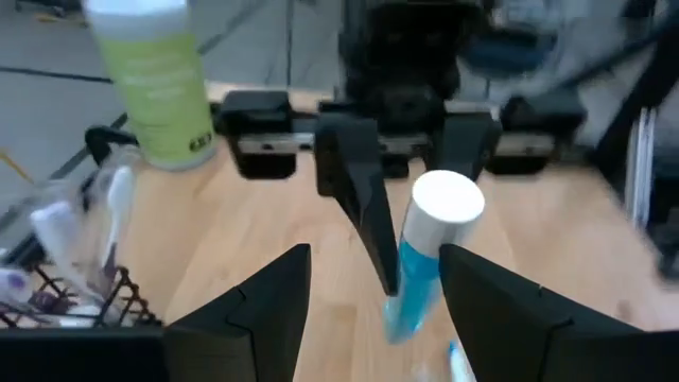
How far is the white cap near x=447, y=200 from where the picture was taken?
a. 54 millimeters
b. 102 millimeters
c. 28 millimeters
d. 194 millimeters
b. 102 millimeters

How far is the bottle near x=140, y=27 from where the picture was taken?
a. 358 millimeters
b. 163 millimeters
a. 358 millimeters

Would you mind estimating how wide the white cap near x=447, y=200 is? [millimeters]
19 millimeters

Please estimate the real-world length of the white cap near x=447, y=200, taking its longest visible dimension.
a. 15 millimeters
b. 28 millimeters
b. 28 millimeters

